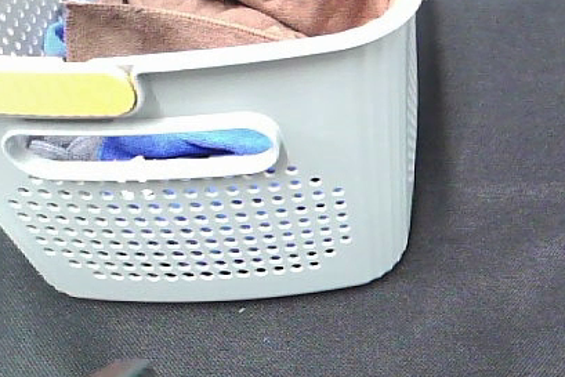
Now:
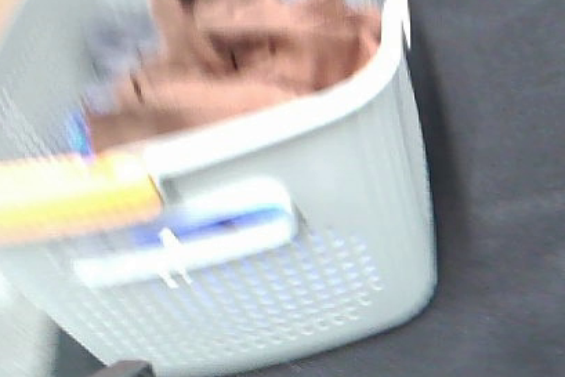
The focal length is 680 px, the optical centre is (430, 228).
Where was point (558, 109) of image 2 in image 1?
[557, 100]
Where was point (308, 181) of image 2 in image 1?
[297, 110]
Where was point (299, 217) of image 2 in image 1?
[280, 147]
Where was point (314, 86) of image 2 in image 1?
[313, 25]
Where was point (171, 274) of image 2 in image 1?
[128, 179]
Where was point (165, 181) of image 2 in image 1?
[142, 75]
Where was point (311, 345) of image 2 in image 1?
[264, 291]
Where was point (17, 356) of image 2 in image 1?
out of view
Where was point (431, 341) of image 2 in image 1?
[391, 308]
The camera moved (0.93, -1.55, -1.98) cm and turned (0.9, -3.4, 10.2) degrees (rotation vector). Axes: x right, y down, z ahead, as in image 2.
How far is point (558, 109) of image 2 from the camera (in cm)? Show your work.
Same point in image 1: (557, 100)
Lens distortion: small
Without the rotation = (557, 100) rotated by (-0.9, 3.4, -10.2) degrees = (574, 85)
Disparity in y = 85 − 109 = -24 px
Pixels from centre = 85 − 228 = -143 px
Depth = (focal length × move down − pixels from centre × move ahead) / disparity = (680 × (-1.55) − (-143) × (-1.98)) / (-24) = (-1054 − 283.14) / (-24) = -1337.14 / (-24) = 55.7 cm
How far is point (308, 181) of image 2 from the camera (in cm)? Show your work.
Same point in image 1: (297, 110)
Lens distortion: small
Without the rotation = (297, 110) rotated by (-0.9, 3.4, -10.2) degrees = (321, 144)
Disparity in y = 144 − 181 = -37 px
Pixels from centre = 144 − 228 = -84 px
Depth = (focal length × move down − pixels from centre × move ahead) / disparity = (680 × (-1.55) − (-84) × (-1.98)) / (-37) = (-1054 − 166.32) / (-37) = -1220.32 / (-37) = 33.0 cm
